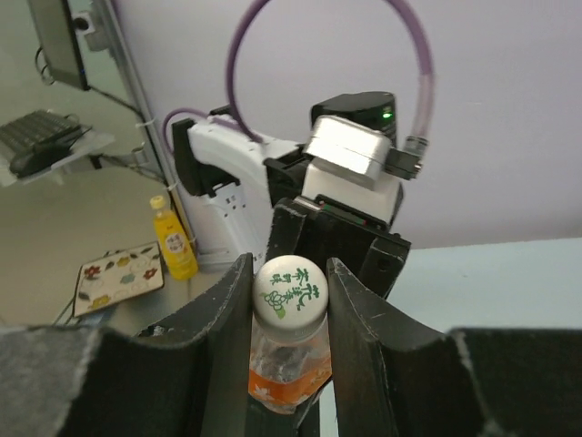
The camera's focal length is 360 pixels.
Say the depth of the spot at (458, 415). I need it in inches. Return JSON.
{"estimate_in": 1.2}
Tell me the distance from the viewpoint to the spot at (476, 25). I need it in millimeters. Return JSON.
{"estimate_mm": 652}
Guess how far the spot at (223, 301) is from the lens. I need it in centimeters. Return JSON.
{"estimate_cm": 9.2}
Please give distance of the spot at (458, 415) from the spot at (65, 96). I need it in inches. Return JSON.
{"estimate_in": 37.8}
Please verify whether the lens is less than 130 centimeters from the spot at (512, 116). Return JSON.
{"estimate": true}
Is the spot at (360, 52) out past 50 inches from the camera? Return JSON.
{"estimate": false}
